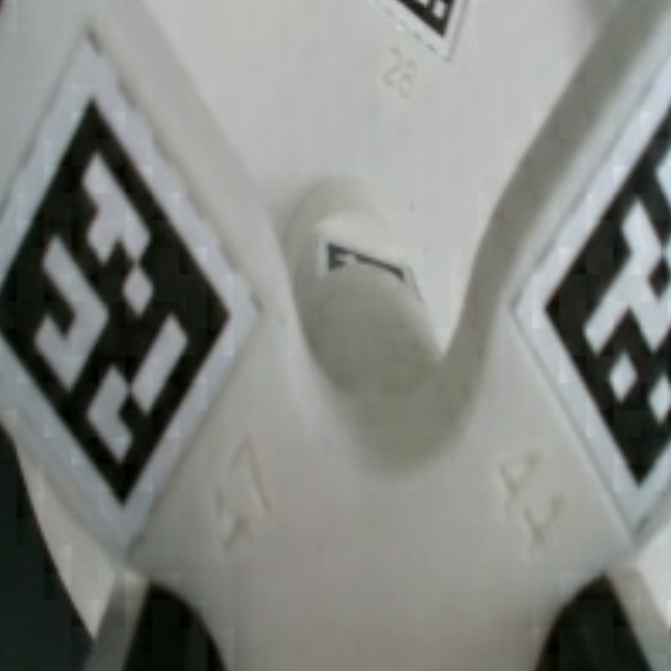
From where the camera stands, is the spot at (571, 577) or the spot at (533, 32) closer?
the spot at (571, 577)
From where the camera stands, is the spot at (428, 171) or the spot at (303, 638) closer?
the spot at (303, 638)
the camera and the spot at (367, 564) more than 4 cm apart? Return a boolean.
true
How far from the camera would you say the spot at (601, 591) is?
6 cm
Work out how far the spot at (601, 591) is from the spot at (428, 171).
11 cm
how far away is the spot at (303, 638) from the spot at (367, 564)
1 cm
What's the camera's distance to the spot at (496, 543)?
6 cm
